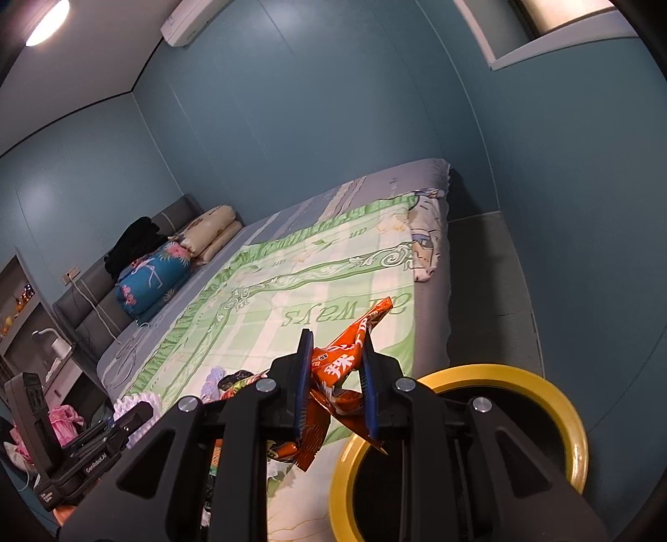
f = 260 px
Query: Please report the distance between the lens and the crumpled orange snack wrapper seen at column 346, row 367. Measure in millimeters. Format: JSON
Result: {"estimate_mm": 113}
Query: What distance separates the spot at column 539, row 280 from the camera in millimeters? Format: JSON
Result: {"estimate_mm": 662}
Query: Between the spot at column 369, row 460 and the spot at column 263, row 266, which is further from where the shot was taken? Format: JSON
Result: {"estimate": "spot at column 263, row 266"}
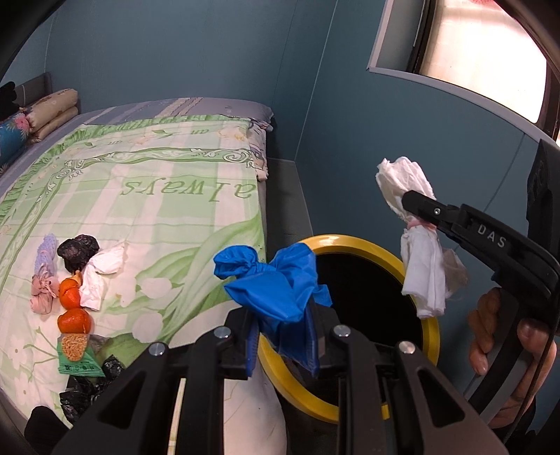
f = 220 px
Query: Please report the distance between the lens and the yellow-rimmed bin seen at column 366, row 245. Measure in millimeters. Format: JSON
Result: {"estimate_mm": 334}
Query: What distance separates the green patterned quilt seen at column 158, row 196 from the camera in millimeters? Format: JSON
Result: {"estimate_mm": 421}
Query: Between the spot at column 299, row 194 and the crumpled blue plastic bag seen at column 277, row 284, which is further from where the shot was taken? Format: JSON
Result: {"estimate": "spot at column 299, row 194"}
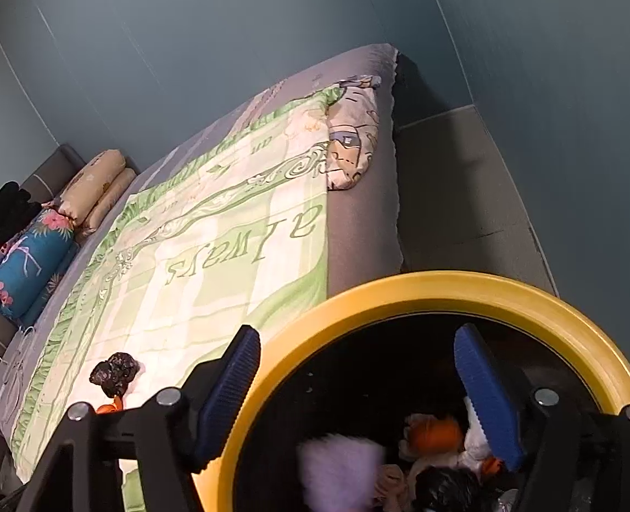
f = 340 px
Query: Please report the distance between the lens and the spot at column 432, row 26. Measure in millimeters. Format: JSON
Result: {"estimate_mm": 1180}
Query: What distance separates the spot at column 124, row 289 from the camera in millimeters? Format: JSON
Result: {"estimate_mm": 716}
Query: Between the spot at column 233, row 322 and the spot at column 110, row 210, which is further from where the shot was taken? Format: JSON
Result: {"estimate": "spot at column 110, row 210"}
